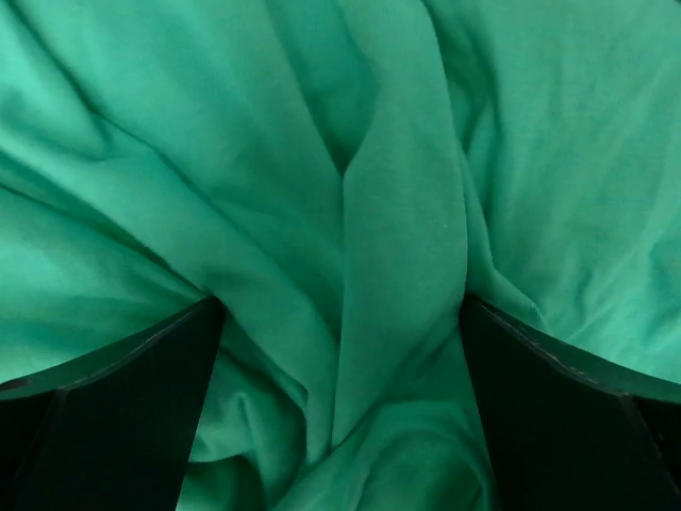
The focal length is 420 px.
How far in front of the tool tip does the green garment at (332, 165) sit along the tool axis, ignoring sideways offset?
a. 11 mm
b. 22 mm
a.
